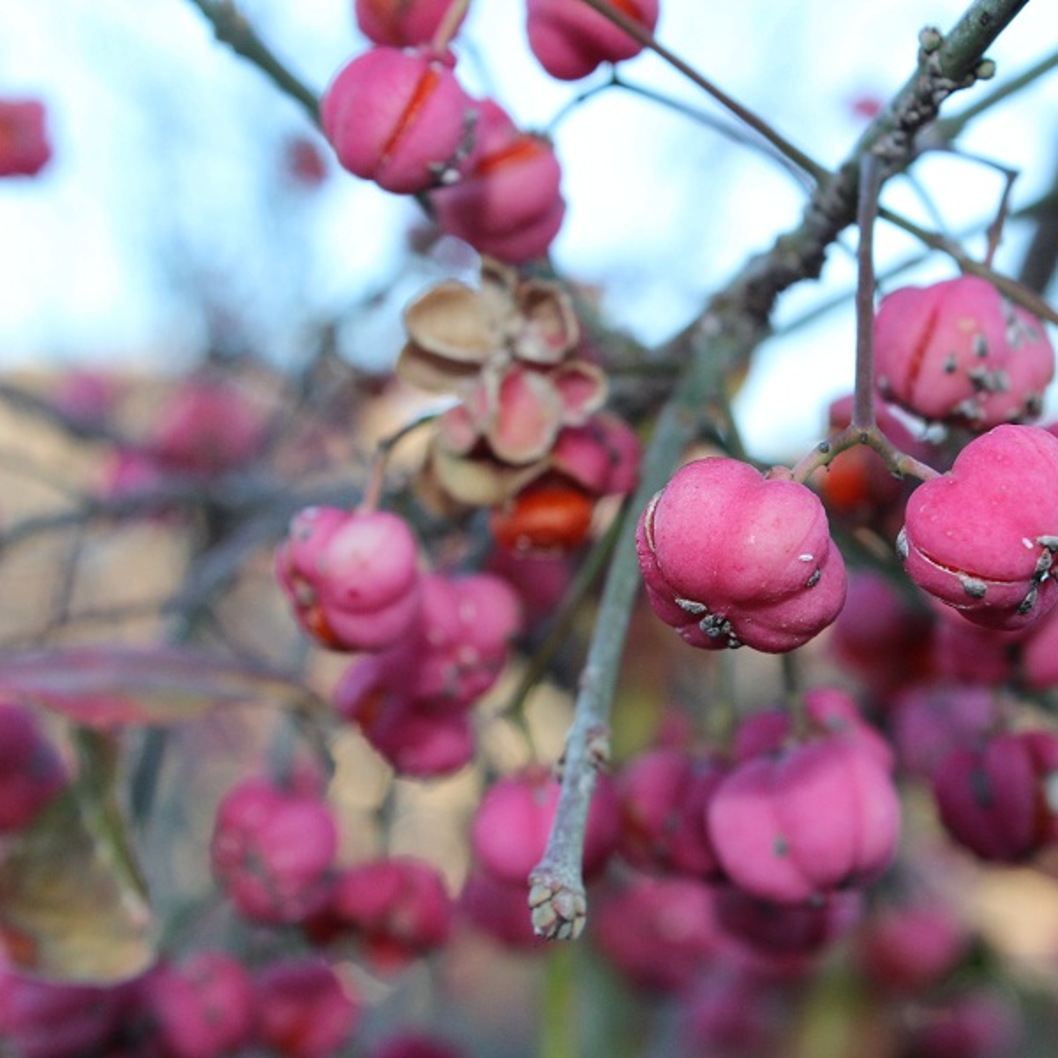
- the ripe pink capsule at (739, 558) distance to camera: 10 centimeters
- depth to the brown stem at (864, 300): 11 centimeters
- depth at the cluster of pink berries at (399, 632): 14 centimeters
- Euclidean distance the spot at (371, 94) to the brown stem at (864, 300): 4 centimeters
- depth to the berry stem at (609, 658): 11 centimeters
